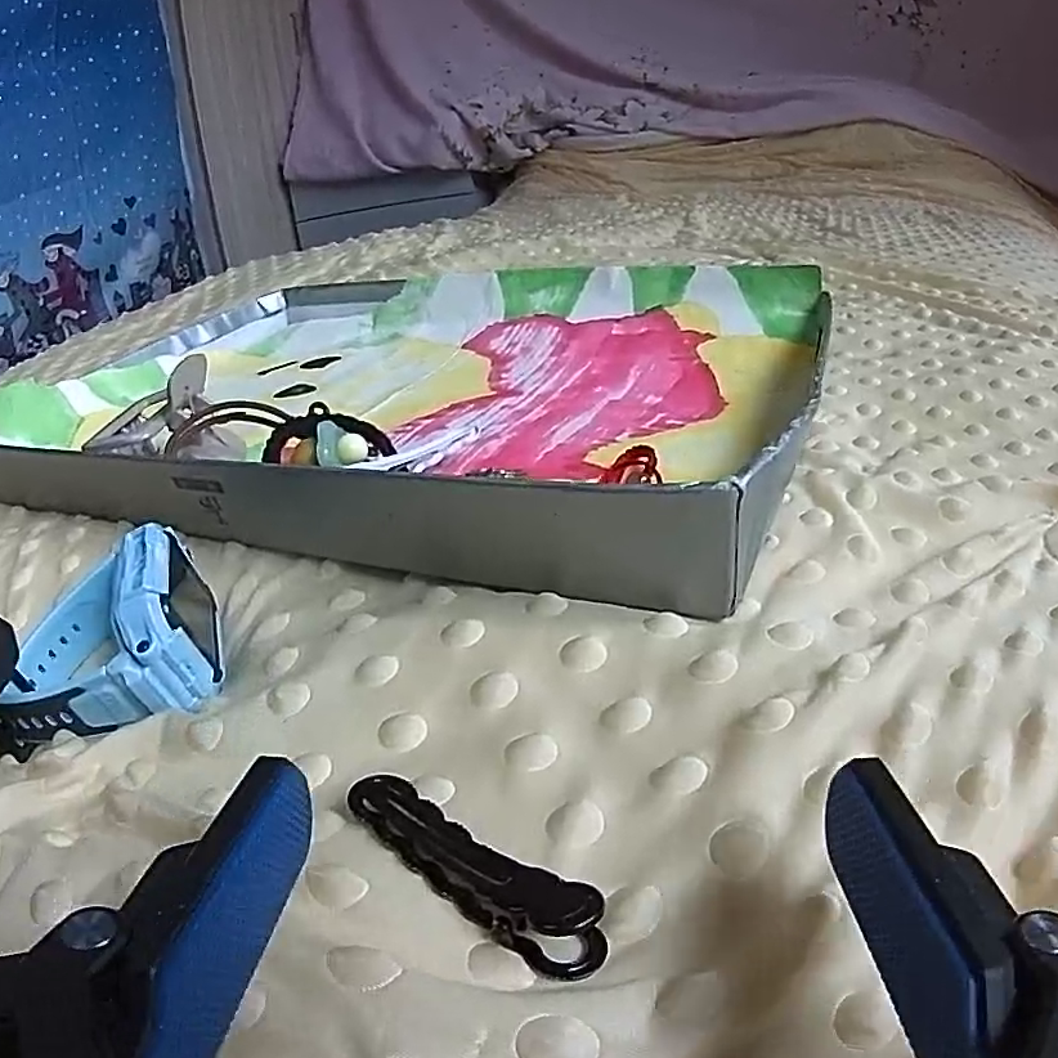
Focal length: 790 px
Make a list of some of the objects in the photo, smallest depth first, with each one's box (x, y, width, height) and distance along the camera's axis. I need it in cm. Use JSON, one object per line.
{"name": "black keychain strap", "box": [348, 775, 260, 206], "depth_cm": 11.8}
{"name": "red cord", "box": [600, 444, 63, 41], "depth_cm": 25.8}

